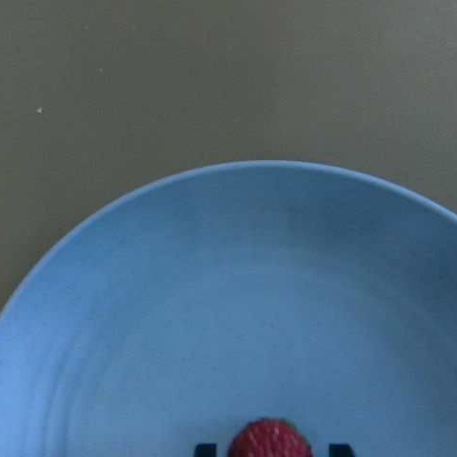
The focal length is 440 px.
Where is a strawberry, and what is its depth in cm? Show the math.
Location: (266, 437)
Edges: (234, 437), (304, 437)
Size in pixels = 304 − 234 = 70 px
True size ≈ 2.5 cm
Distance from the camera = focal length × true size / size in pixels = 440 × 2.5 / 70 = 15.7 cm
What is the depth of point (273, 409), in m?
0.169
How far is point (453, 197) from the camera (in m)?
0.168
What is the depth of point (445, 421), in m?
0.156
